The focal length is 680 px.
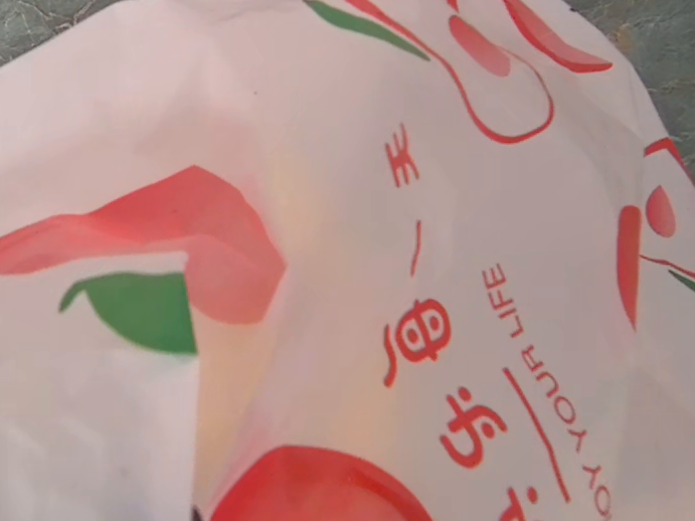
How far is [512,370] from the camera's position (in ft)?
0.550

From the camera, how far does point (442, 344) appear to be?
0.505 feet

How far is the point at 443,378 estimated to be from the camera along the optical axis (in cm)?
15.2

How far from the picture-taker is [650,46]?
32.7cm

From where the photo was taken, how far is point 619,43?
0.330 m
